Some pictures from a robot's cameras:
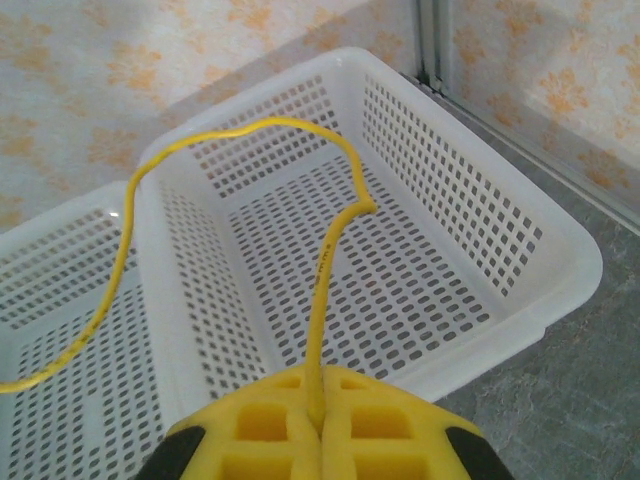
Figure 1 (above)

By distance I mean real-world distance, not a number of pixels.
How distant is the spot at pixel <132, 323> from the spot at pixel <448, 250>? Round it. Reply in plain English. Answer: Around 0.33 meters, point to point.
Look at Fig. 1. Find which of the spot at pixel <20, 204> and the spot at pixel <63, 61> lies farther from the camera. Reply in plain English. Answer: the spot at pixel <20, 204>
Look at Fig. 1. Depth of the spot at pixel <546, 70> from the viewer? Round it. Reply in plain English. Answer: Depth: 0.40 meters.
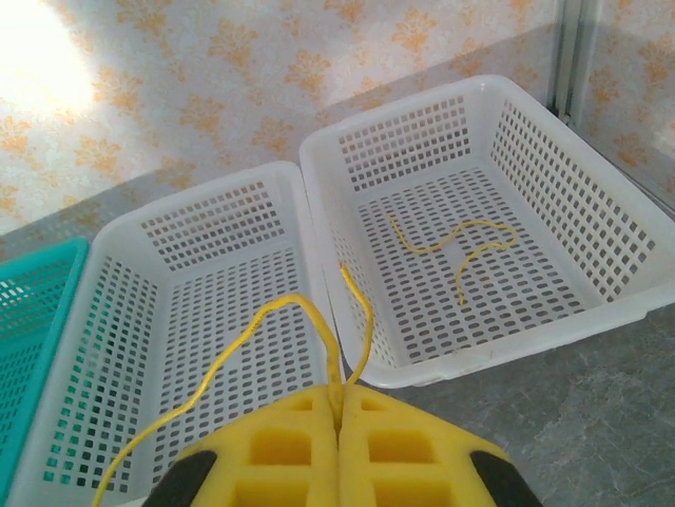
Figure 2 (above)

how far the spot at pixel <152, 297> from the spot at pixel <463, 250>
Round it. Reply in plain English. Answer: Roughly 0.39 meters.
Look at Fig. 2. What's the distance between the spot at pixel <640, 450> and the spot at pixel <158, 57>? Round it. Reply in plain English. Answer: Somewhere around 0.59 meters.
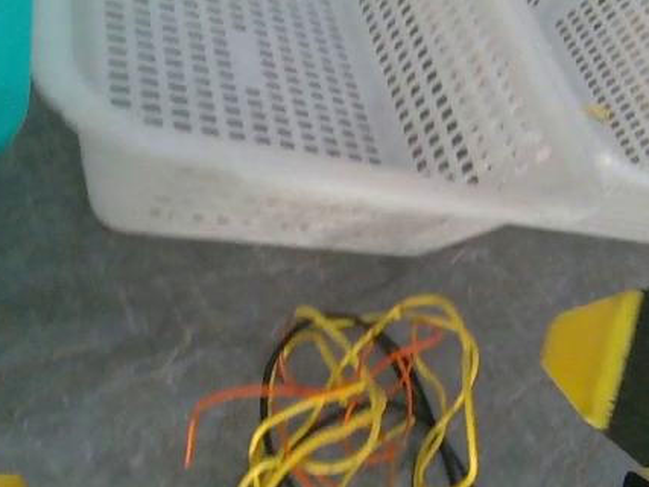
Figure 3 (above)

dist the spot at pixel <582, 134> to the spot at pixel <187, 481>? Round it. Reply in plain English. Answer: It's about 0.26 meters.
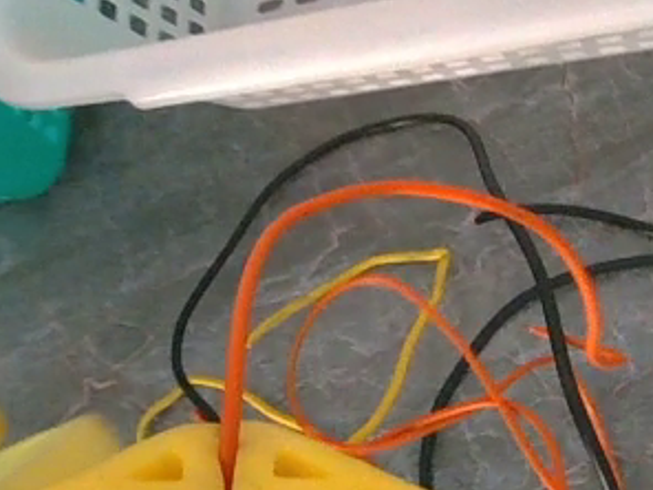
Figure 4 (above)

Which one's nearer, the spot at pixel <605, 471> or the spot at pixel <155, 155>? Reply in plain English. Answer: The nearer one is the spot at pixel <605, 471>.
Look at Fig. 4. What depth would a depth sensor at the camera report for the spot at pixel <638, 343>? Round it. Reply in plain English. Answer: It's roughly 0.25 meters from the lens.
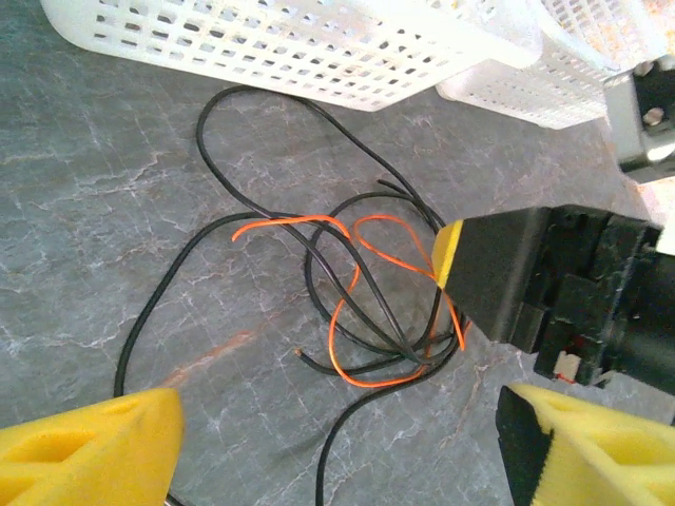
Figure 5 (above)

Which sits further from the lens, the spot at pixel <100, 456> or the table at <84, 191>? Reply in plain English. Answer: The table at <84, 191> is more distant.
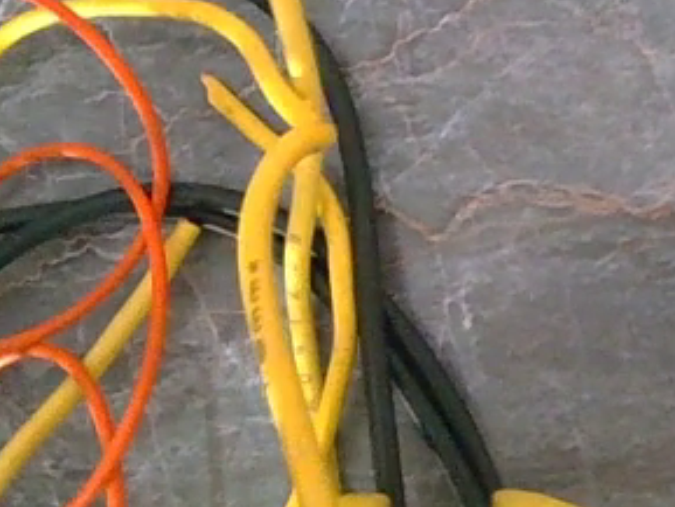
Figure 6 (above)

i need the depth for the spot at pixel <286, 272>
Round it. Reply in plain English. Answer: Around 0.11 meters.
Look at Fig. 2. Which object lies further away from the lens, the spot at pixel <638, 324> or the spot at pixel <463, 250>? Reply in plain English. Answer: The spot at pixel <463, 250>, by depth.
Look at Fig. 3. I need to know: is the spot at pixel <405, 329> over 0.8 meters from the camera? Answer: no
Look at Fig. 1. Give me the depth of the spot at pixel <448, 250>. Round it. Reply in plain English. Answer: Its depth is about 0.36 meters.
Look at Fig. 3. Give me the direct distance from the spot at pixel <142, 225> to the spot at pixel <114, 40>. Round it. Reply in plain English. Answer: Close to 0.13 meters.
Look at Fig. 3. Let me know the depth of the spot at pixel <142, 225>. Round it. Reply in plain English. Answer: It's 0.26 meters away.
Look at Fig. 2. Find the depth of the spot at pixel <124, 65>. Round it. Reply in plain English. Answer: The camera is 0.46 meters from the spot at pixel <124, 65>.
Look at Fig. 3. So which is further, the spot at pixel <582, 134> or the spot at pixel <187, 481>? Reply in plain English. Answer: The spot at pixel <582, 134>, it's more distant.
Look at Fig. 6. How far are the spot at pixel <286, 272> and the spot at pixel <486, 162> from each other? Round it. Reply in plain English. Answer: The distance is about 0.03 meters.
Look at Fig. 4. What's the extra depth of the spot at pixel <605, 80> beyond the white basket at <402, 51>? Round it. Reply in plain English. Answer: The spot at pixel <605, 80> is farther by 0.09 meters.
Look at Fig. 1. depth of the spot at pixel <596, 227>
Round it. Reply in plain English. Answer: Looks like 0.34 meters.
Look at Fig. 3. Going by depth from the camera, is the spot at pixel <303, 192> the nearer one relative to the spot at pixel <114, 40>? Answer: yes
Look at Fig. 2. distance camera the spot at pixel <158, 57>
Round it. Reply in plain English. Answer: About 0.46 meters.
